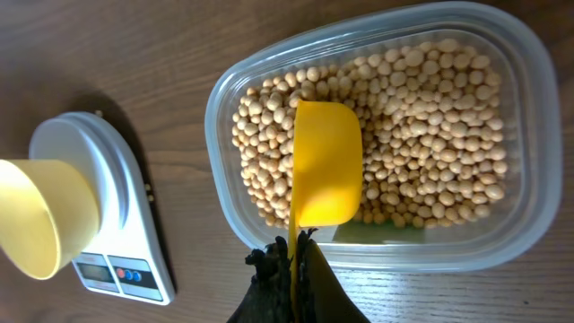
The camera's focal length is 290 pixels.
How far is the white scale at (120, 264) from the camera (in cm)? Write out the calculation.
Real size ≈ 21.9 cm
Edges: (64, 114), (140, 299)
Size in pixels = √((140 - 64)² + (299 - 114)²) = 200 px
Distance from the camera = focal length × real size / size in pixels = 290 × 21.9 / 200 = 31.8 cm
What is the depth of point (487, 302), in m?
0.197
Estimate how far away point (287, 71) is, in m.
0.158
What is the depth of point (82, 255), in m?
0.355
